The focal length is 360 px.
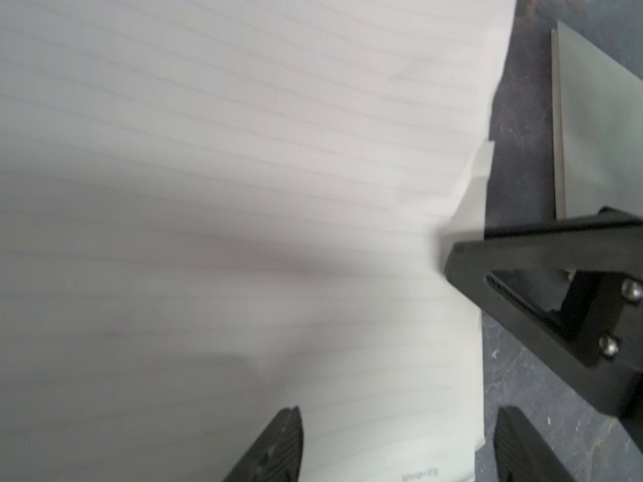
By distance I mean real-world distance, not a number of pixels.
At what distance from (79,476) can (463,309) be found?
0.452ft

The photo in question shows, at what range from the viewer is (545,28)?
0.202 metres

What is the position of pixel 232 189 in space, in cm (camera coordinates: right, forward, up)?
(-2.7, 12.0, 1.5)

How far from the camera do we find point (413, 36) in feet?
0.497

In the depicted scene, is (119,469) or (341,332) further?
(341,332)

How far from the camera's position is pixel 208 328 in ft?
0.386

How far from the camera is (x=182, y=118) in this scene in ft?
0.380

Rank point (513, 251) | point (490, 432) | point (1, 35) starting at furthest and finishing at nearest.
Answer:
point (490, 432) → point (513, 251) → point (1, 35)

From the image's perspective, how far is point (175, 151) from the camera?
4.51 inches

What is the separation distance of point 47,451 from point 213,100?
0.318ft

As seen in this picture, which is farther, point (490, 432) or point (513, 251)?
point (490, 432)

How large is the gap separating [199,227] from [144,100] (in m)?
0.037

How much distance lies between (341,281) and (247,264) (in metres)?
0.033

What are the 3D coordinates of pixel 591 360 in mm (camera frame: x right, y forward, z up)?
(98, 113, -41)

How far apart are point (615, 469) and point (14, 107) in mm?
335

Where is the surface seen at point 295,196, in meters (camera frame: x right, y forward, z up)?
(-0.008, 0.127, 0.015)

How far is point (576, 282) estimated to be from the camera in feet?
0.397

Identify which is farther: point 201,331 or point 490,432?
point 490,432

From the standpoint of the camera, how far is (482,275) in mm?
132

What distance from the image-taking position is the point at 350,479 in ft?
0.437

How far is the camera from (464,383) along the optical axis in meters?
0.155

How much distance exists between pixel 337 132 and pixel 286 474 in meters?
0.102

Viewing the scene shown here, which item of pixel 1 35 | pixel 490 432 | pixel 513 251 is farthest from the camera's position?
pixel 490 432
